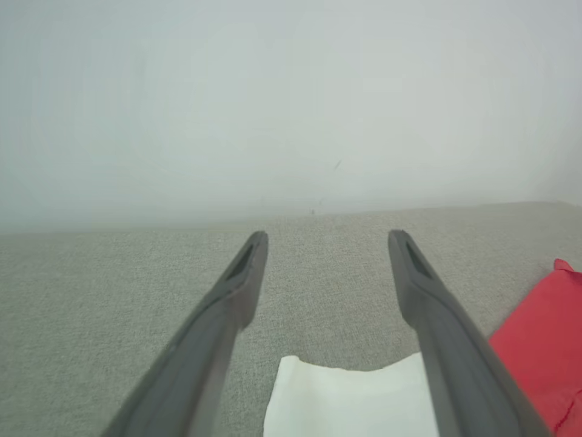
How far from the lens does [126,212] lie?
49.8cm

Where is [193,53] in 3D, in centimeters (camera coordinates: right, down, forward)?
(-12.4, -21.2, 39.9)

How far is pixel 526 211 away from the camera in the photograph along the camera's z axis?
44.3cm

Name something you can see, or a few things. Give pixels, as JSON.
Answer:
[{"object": "white band", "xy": [348, 394]}]

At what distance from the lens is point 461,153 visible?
1.823ft

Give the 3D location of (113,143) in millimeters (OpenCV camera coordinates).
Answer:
(-247, -104, 440)

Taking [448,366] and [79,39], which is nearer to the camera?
[448,366]

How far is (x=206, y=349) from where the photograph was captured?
6.9 cm

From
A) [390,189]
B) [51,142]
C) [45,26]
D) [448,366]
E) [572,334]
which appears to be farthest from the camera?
[390,189]

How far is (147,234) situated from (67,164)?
209mm

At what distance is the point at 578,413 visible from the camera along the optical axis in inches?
6.34

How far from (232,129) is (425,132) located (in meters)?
0.336

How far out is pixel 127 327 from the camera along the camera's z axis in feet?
0.756

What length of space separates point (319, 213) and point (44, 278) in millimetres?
406

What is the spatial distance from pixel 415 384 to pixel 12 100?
1.785 ft

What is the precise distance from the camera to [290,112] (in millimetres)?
461

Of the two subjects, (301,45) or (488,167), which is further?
(488,167)

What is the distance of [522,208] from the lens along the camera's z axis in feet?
1.493
